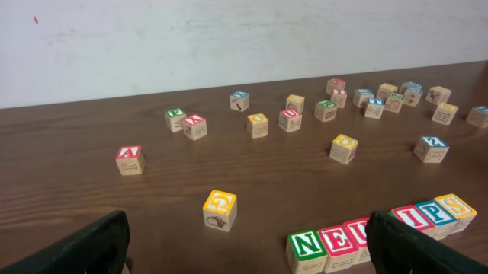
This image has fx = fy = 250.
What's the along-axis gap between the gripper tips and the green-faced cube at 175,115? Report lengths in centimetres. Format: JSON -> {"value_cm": 34.2}
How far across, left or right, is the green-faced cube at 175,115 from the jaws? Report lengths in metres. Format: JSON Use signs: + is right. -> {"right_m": -0.124}
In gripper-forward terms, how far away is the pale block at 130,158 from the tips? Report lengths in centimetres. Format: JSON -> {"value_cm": 22.1}
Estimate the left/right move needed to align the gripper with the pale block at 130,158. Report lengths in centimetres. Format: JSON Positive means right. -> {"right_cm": -15.9}
